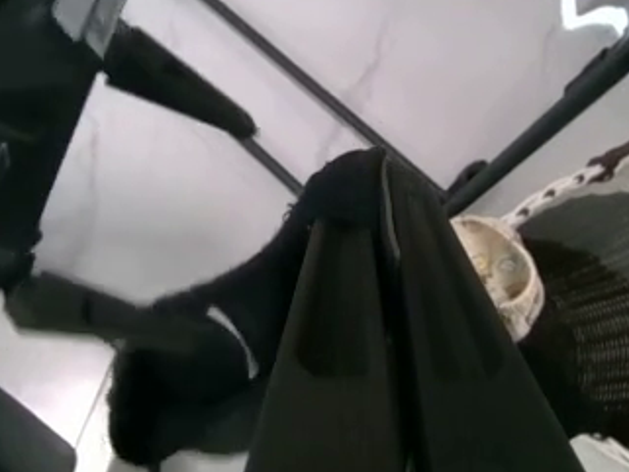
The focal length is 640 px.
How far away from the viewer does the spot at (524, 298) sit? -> 43.5cm.
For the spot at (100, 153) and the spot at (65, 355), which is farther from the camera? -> The spot at (100, 153).
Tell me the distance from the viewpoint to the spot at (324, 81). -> 106.8cm.
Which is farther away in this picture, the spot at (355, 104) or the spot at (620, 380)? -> The spot at (355, 104).
